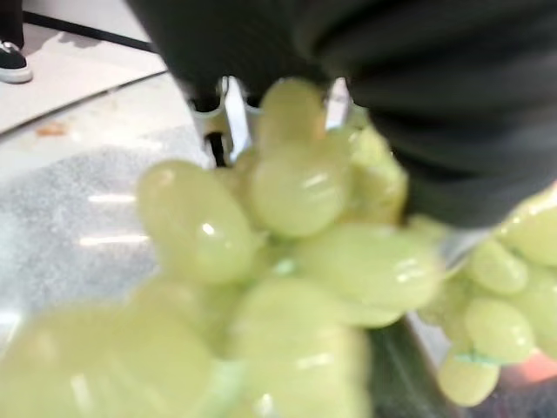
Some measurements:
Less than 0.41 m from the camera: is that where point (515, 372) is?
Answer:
yes
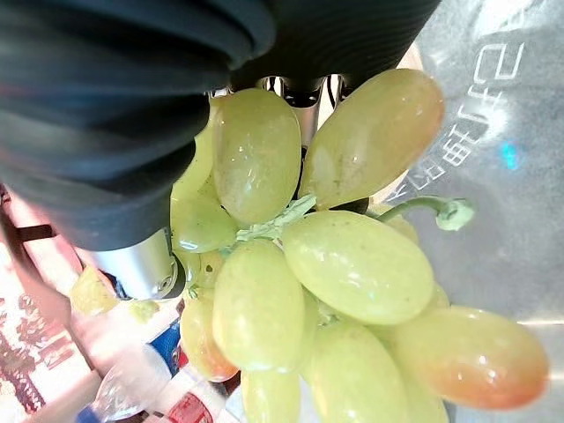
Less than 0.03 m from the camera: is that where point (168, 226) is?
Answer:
no
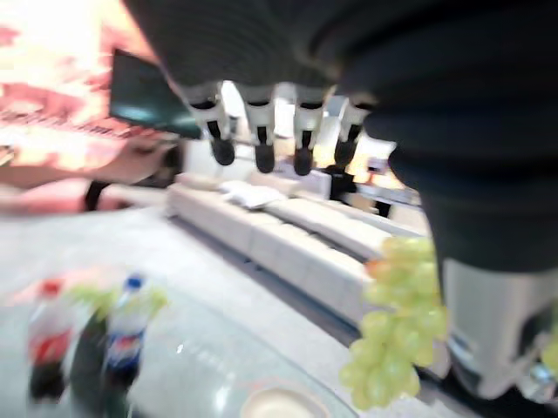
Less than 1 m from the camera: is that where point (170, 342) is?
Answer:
yes
